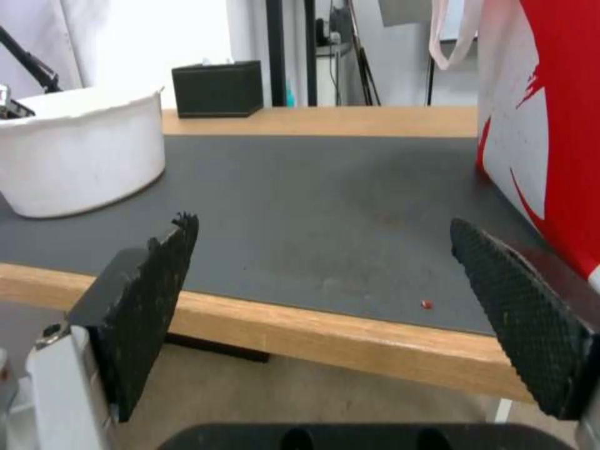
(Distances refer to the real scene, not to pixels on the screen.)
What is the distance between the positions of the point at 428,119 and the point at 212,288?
1.882 feet

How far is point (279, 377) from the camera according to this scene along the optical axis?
122.4 cm

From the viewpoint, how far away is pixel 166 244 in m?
0.105

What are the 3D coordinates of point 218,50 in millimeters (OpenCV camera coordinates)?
(-239, -374, 868)

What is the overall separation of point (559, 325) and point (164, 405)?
1.353 metres

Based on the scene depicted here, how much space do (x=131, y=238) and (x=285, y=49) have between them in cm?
93.1

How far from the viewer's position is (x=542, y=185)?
259mm

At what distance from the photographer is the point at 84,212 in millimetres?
406

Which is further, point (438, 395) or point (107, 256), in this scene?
point (438, 395)

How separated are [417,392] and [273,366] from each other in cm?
56.1

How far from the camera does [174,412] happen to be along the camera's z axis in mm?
1157

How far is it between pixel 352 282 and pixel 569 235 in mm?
172

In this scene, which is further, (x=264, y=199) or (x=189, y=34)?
(x=189, y=34)

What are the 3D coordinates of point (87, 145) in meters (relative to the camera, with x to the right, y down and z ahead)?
(-0.252, -0.070, 0.355)

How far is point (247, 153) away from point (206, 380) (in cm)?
94.7

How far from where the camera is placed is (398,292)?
0.251 metres

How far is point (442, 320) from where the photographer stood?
0.223 m

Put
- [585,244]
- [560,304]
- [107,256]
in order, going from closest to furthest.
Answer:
[560,304] < [585,244] < [107,256]

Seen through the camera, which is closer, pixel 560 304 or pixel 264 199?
pixel 560 304

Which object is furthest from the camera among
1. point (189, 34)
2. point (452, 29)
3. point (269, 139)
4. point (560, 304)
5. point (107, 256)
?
point (452, 29)

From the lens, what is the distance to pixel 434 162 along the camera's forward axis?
471 millimetres

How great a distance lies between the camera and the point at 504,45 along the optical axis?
11.35 inches

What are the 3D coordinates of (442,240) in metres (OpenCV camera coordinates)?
(0.141, 0.011, 0.306)
